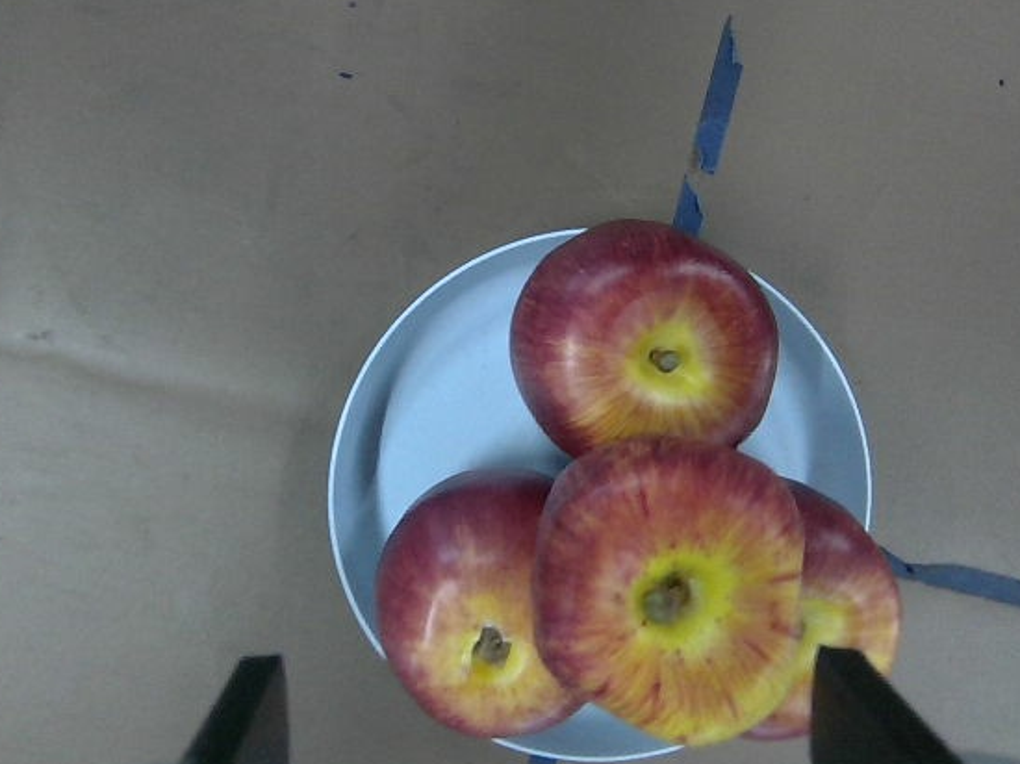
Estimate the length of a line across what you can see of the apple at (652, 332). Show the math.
Physical span ≈ 7.5 cm
Opposite edges: (511, 343), (776, 324)
Span in pixels = √((776 − 511)² + (343 − 324)²) = 266 px
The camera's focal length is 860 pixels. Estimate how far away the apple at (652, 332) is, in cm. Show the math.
Depth = focal length × physical span ÷ span in pixels = 860 × 7.5 ÷ 266 = 24.2 cm
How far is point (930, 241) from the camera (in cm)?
30.6
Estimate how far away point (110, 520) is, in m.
0.312
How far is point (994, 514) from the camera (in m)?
0.316
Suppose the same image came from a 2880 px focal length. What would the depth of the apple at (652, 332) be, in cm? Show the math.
Depth = focal length × physical span ÷ span in pixels = 2880 × 7.5 ÷ 266 = 81.2 cm
